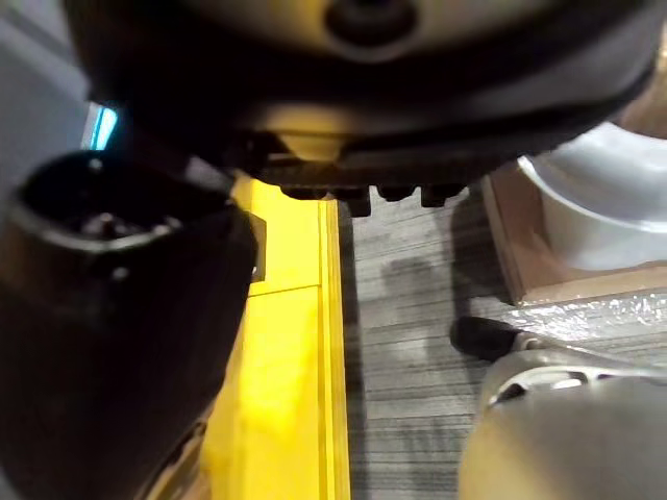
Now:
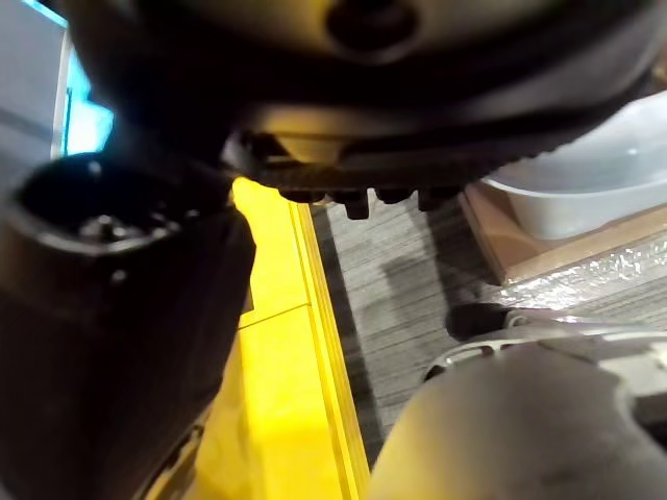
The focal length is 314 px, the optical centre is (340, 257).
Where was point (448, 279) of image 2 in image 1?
[461, 289]
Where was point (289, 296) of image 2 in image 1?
[302, 274]
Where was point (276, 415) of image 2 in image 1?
[268, 388]
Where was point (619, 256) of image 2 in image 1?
[642, 300]
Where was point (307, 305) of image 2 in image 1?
[318, 287]
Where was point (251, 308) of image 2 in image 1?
[262, 279]
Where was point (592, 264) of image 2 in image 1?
[613, 302]
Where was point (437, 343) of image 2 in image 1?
[437, 349]
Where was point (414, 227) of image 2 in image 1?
[436, 230]
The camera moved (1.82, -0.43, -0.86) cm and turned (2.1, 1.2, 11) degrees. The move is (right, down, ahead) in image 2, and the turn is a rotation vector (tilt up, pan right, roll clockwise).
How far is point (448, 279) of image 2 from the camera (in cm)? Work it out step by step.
Same point in image 1: (461, 289)
Lens distortion: small
With the camera's turn undone = (461, 289) rotated by (-2.1, -1.2, -11) degrees = (459, 277)
Shift in x = 459 − 448 = 11 px
Pixels from centre = 459 − 340 = 119 px
Depth = (focal length × move right − pixels from centre × move ahead) ÷ shift = (314 × 1.82 − 119 × (-0.86)) ÷ 11 = (571.48 − (-102.34)) ÷ 11 = 673.82 ÷ 11 = 61.3 cm
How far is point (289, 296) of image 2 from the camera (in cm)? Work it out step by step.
Same point in image 1: (302, 274)
Lens distortion: small
With the camera's turn undone = (302, 274) rotated by (-2.1, -1.2, -11) degrees = (300, 293)
Shift in x = 300 − 289 = 11 px
Pixels from centre = 300 − 340 = -40 px
Depth = (focal length × move right − pixels from centre × move ahead) ÷ shift = (314 × 1.82 − (-40) × (-0.86)) ÷ 11 = (571.48 − 34.4) ÷ 11 = 537.08 ÷ 11 = 48.8 cm
